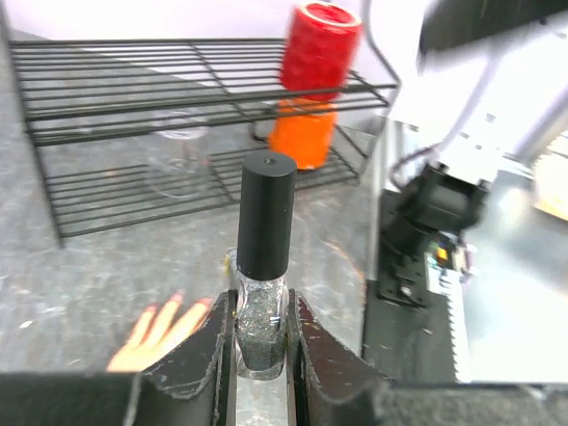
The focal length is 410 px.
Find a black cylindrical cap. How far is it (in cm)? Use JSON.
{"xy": [269, 171], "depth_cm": 10.3}
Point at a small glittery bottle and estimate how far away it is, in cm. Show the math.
Position in the image: (258, 262)
Edges: (252, 378), (265, 151)
Size in pixels = sqrt((265 - 252)**2 + (378 - 151)**2) = 227 px
Physical size ~ 6.9 cm
Depth = focal length * physical size / size in pixels = 410 * 6.9 / 227 = 12.5 cm
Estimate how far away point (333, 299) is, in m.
0.50
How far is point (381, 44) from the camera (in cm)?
65.1
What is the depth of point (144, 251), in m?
0.49
